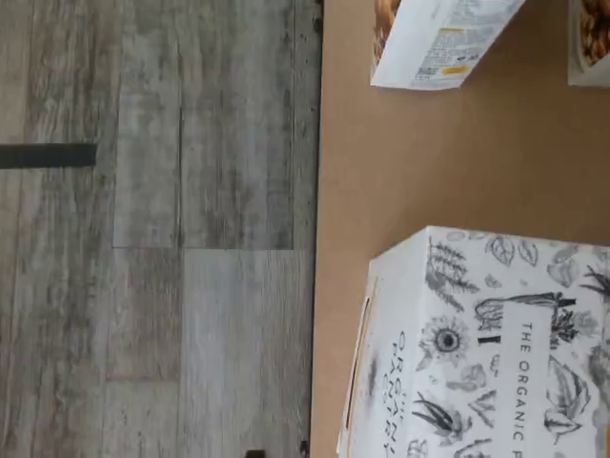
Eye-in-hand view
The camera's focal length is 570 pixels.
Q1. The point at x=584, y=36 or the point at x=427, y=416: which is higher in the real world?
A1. The point at x=427, y=416

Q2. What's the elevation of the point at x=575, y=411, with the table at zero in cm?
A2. 18.7 cm

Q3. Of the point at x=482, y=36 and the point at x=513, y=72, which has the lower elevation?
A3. The point at x=513, y=72

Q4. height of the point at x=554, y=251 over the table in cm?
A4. 18.3 cm

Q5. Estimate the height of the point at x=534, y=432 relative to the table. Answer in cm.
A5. 18.8 cm

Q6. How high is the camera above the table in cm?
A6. 36.1 cm

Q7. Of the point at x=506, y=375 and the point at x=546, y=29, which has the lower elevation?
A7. The point at x=546, y=29

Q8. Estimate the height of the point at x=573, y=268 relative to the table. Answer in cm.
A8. 18.4 cm

